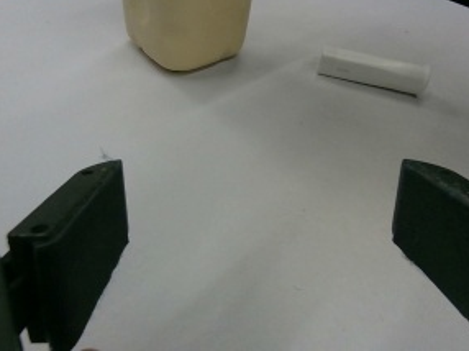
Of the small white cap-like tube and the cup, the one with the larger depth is the small white cap-like tube.
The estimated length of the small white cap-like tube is 9 centimetres.
